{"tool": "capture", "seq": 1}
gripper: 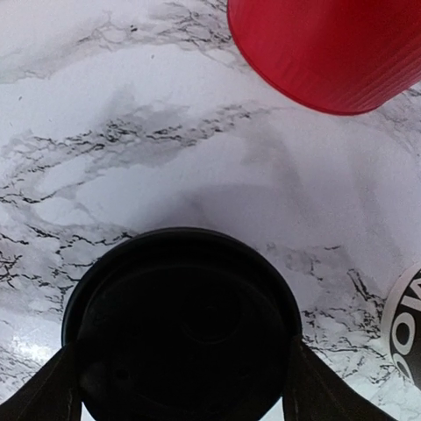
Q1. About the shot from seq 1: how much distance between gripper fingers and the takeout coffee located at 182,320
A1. 0.019 m

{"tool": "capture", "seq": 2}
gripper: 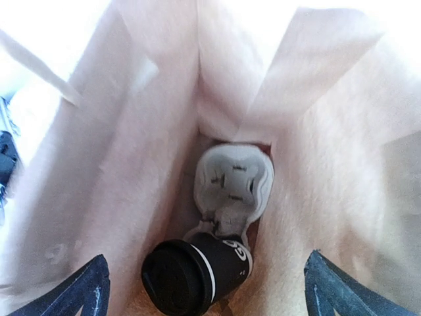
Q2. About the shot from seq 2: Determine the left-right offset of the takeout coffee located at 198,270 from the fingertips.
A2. Left: 0.007 m

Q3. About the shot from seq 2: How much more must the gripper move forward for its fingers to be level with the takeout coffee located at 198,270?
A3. 0.060 m

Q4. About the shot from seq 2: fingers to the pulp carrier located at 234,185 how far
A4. 0.208 m

